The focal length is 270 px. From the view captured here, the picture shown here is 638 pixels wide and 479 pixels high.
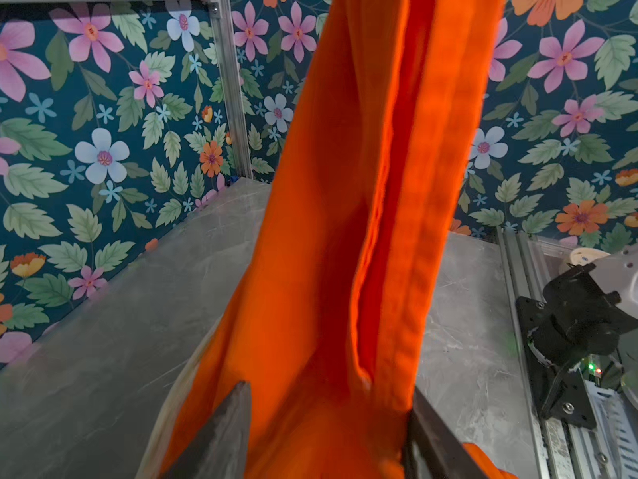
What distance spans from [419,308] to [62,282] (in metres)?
0.603

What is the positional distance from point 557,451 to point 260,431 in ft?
1.457

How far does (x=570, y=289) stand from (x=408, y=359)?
41.7 cm

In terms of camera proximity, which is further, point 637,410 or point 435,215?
point 637,410

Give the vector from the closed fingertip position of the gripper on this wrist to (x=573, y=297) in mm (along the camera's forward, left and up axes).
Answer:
(247, -334, -19)

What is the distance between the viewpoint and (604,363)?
1.284ft

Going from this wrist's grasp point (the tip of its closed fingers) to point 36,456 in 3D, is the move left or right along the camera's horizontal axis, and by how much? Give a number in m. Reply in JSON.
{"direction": "left", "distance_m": 0.338}

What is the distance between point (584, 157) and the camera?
51.9cm

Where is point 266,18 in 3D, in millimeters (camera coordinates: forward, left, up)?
(588, 113, 449)

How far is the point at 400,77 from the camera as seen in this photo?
0.065 m

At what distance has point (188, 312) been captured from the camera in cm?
46.7

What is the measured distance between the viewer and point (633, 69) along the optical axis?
429 mm

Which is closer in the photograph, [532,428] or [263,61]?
[532,428]

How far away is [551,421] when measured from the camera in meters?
0.356

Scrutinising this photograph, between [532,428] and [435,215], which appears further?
[532,428]

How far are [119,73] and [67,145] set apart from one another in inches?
5.67

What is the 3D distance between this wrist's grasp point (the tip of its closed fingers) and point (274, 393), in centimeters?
2.0

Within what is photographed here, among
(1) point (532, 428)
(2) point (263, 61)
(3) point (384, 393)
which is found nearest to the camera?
(3) point (384, 393)

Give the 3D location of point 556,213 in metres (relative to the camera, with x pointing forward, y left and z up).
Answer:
(0.596, -0.543, 0.054)

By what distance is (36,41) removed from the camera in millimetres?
365

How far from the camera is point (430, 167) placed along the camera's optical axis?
6.3 centimetres

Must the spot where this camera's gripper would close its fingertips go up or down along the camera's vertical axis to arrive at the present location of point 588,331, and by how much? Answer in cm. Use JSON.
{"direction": "down", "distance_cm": 5.5}

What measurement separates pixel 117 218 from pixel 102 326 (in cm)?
19.1

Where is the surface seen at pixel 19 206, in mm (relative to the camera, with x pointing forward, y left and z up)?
(390, 425, 44)

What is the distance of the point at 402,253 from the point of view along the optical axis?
69 millimetres

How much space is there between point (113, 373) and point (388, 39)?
1.667ft

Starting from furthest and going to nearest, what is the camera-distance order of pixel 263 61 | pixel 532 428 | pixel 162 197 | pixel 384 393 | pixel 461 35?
1. pixel 263 61
2. pixel 162 197
3. pixel 532 428
4. pixel 384 393
5. pixel 461 35
